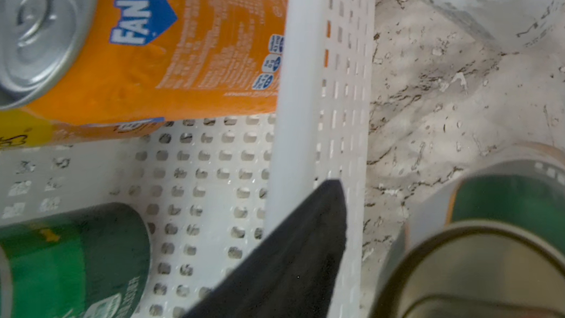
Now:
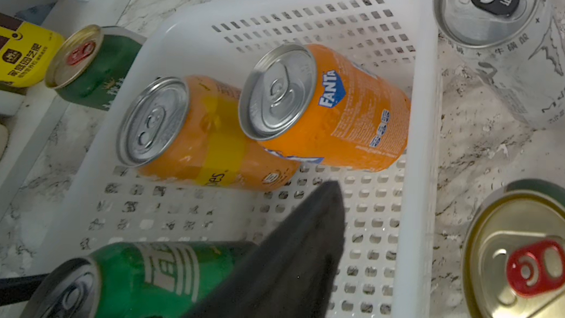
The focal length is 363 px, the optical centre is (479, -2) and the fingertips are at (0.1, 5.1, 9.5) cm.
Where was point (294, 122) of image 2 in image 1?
[60, 74]
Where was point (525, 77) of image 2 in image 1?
out of view
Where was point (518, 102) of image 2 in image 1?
[480, 27]
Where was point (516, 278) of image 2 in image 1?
out of view
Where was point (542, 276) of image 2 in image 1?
out of view
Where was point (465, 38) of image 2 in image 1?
out of view
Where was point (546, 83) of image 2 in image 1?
out of view
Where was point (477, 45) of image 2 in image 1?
out of view
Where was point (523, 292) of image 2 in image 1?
out of view
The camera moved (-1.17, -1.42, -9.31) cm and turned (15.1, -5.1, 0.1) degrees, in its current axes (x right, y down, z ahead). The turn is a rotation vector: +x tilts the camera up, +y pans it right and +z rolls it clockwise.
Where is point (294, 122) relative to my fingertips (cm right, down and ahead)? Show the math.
Match in image 1: (60, 74)
Lens distortion: small
Without the rotation = (60, 74) rotated by (-15.1, 5.1, -0.1) degrees = (96, 170)
Shift in x = 96 - 294 = -198 px
Pixels from centre = 96 - 479 = -383 px
Depth = (focal length * move right - pixels from centre * move ahead) / shift = (363 * (-1.17) - (-383) * (-9.31)) / (-198) = (-424.71 - 3565.73) / (-198) = -3990.44 / (-198) = 20.2 cm
Right of the camera ~ -10.3 cm
Down from the camera ~ 6.5 cm
From the fingertips = (right, down, depth) - fingertips = (-10.3, 6.5, 20.2) - (0.1, 5.1, 9.5) = (-10.4, 1.4, 10.7) cm
Would closing now pinch that exact spot? no
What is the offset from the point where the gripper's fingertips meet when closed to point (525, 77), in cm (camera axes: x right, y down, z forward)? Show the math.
Match in image 1: out of view, so can't triangulate
Estimated depth ~ 18.7 cm
Right of the camera ~ 2.4 cm
Down from the camera ~ 3.8 cm
From the fingertips = (right, down, depth) - fingertips = (2.4, 3.8, 18.7) - (0.1, 5.1, 9.5) = (2.3, -1.3, 9.2) cm
Would closing now pinch that exact spot? no
